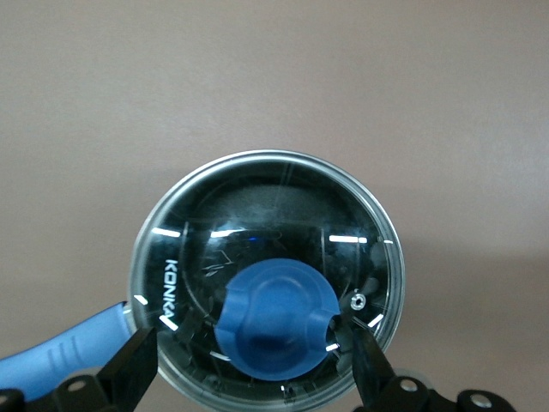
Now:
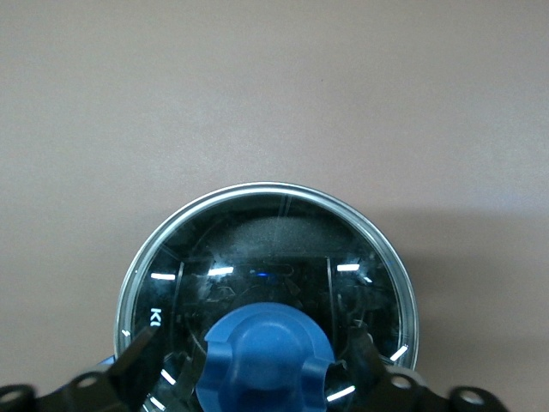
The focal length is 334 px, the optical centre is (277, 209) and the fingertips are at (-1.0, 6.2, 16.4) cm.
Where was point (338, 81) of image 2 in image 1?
[348, 60]
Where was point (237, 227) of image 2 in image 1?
[239, 192]
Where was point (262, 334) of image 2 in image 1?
[275, 286]
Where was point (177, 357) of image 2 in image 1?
[181, 307]
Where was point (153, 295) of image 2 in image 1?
[170, 248]
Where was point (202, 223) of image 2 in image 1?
[207, 186]
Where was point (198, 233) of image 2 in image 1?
[201, 195]
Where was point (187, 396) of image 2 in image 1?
[186, 340]
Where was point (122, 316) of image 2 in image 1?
[136, 265]
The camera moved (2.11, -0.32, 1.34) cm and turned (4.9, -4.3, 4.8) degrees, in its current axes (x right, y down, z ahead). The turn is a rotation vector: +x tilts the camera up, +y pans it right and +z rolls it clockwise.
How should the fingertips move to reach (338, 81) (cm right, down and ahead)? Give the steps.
Same point in image 1: (348, 60)
Lens distortion: small
Without the rotation = (348, 60) rotated by (-4.9, 4.3, -4.8) degrees = (360, 85)
Shift in x = 360 - 338 = 22 px
Pixels from centre = 360 - 277 = 83 px
Depth = (focal length * move right - pixels from centre * move ahead) / shift = (334 * 2.11 - 83 * 1.34) / 22 = (704.74 - 111.22) / 22 = 593.52 / 22 = 27.0 cm
Right of the camera = (x - centre x) * depth / focal length = (338 - 277) * 27.0 / 334 = 4.9 cm
Down from the camera = (y - centre y) * depth / focal length = (81 - 209) * 27.0 / 334 = -10.3 cm
Offset = (right, down, depth) - fingertips = (4.9, -10.3, 27.0) - (-1.0, 6.2, 16.4) = (5.9, -16.5, 10.6) cm
Between the fingers? no
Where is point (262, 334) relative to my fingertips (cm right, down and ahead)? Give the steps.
Same point in image 1: (275, 286)
Lens distortion: small
Without the rotation = (275, 286) rotated by (-4.9, 4.3, -4.8) degrees = (308, 316)
Shift in x = 308 - 262 = 46 px
Pixels from centre = 308 - 277 = 31 px
Depth = (focal length * move right - pixels from centre * move ahead) / shift = (334 * 2.11 - 31 * 1.34) / 46 = (704.74 - 41.54) / 46 = 663.2 / 46 = 14.4 cm
Right of the camera = (x - centre x) * depth / focal length = (262 - 277) * 14.4 / 334 = -0.6 cm
Down from the camera = (y - centre y) * depth / focal length = (334 - 209) * 14.4 / 334 = 5.4 cm
Offset = (right, down, depth) - fingertips = (-0.6, 5.4, 14.4) - (-1.0, 6.2, 16.4) = (0.4, -0.8, -2.0) cm
Between the fingers? yes
